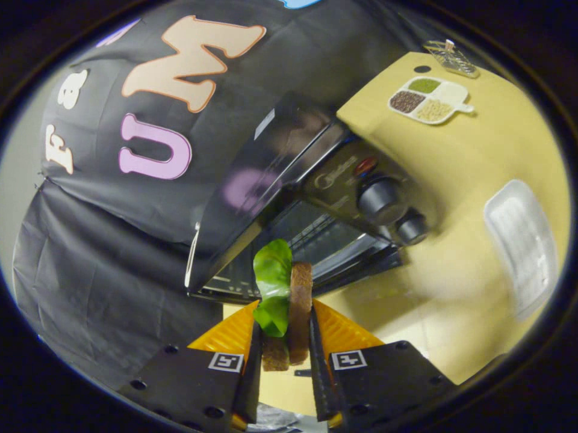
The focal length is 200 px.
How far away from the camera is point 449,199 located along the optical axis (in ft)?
0.634

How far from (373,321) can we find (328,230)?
0.174m

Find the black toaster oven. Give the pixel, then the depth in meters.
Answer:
(318,198), 0.131 meters

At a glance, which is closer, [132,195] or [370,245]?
[370,245]

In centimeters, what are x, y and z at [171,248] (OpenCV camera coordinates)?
(-57.6, 17.2, 83.3)

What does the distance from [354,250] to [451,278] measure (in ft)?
0.461

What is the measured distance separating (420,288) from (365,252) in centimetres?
9.4

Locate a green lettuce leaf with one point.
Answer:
(272,289)

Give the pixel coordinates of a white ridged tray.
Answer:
(524, 240)

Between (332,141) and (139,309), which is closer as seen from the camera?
(332,141)

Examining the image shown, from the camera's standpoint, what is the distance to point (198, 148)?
0.587m

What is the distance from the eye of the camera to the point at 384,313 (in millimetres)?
214

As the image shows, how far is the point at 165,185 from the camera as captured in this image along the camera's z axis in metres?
0.692

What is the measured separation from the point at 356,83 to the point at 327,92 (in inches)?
3.81

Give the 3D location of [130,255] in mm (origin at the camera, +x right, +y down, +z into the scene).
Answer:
(-732, 195, 676)

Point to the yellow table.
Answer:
[475, 174]

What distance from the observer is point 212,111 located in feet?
1.575

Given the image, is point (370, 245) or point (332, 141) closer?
point (332, 141)

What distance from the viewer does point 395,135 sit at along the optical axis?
11.36 inches

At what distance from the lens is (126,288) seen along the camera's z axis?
586 mm

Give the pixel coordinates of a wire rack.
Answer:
(312,240)

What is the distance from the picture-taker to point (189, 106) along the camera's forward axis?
442 millimetres

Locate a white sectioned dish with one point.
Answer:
[430, 98]
